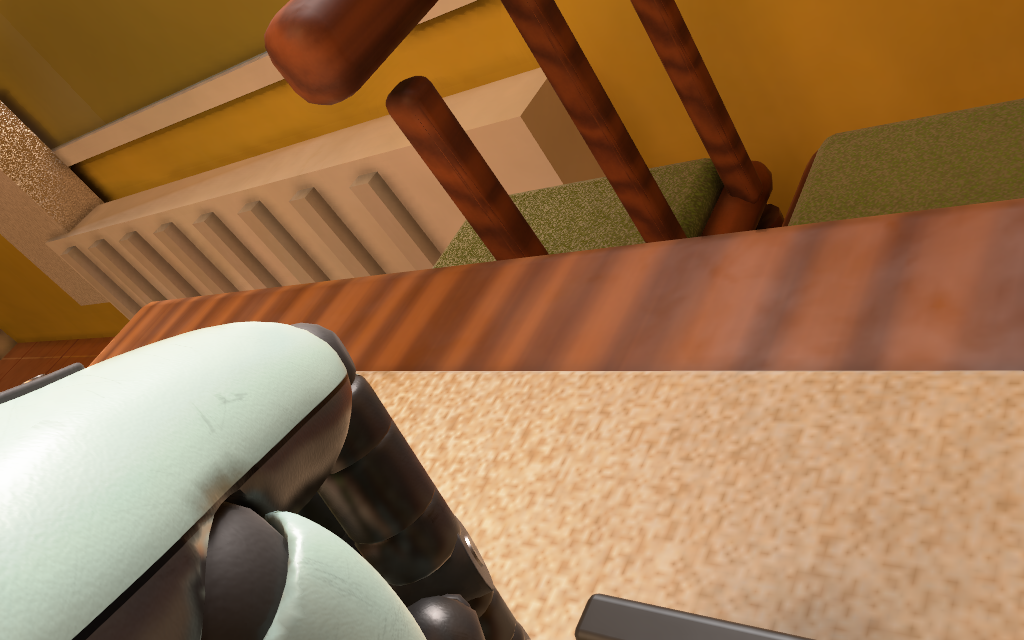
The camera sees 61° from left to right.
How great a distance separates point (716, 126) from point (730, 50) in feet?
1.350

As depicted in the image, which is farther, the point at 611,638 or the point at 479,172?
the point at 479,172

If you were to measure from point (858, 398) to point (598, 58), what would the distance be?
3.524ft

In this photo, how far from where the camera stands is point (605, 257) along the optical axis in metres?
0.471

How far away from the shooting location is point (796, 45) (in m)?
1.130

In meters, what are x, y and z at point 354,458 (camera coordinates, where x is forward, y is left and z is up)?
(0.141, 0.026, -0.022)

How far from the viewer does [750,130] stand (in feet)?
4.148

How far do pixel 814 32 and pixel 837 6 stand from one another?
0.046 metres

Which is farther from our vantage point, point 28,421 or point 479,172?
point 479,172

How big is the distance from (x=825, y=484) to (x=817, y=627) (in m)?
0.050

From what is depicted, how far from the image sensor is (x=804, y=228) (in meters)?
0.402

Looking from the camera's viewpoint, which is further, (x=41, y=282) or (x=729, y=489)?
(x=41, y=282)

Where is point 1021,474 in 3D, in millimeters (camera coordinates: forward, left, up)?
(250, -147, -45)

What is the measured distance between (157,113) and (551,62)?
150.5 cm

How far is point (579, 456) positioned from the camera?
1.158 ft

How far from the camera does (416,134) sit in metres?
0.554

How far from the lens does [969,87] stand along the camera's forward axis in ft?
3.506

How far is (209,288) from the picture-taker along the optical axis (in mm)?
2031

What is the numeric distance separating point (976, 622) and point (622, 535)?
0.386 feet

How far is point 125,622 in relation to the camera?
6.8cm

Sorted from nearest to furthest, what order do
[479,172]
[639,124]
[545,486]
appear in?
[545,486]
[479,172]
[639,124]

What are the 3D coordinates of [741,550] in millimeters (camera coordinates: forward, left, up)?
(282, -75, -75)

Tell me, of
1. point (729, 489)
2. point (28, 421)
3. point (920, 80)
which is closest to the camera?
point (28, 421)
